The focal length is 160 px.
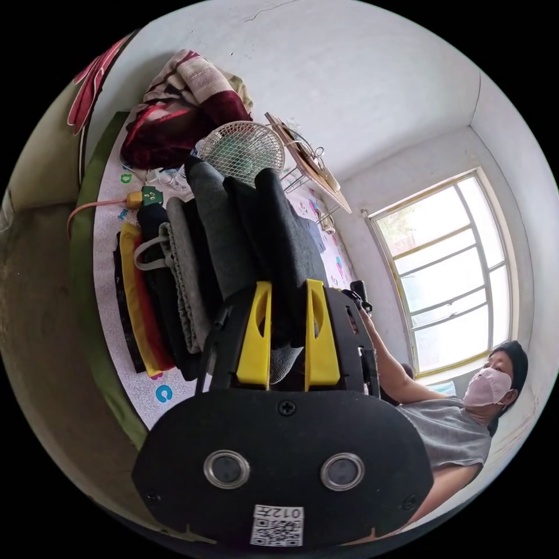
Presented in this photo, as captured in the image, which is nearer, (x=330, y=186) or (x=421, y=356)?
(x=330, y=186)

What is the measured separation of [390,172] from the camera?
1876mm

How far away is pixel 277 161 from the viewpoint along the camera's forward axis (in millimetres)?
538

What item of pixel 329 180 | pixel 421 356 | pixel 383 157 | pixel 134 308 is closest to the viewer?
pixel 134 308

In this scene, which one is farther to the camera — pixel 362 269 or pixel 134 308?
pixel 362 269

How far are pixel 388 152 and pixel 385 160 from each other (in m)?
0.173

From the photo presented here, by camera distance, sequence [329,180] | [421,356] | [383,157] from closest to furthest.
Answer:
1. [329,180]
2. [383,157]
3. [421,356]

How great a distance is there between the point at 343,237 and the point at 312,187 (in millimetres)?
977

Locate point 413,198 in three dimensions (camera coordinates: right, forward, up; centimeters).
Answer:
(208.8, 187.6, 134.9)

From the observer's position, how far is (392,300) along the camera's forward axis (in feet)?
7.833

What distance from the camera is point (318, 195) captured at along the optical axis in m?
2.476

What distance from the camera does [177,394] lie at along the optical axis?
39.4 centimetres

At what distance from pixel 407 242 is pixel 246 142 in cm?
288.6

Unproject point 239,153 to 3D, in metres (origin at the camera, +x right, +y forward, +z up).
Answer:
(-0.153, 0.474, 0.472)

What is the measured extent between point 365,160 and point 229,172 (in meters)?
2.425

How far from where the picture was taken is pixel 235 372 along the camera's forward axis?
6.4 centimetres

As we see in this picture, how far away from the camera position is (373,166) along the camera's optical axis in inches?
79.05

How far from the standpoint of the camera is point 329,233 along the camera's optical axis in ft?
7.376

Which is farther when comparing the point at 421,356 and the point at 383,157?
the point at 421,356

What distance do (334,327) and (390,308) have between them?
118.74 inches

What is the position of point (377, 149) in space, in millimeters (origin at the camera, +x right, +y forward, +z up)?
(1367, 1611, 1893)

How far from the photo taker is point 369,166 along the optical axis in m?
2.001

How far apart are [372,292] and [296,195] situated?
1981 mm
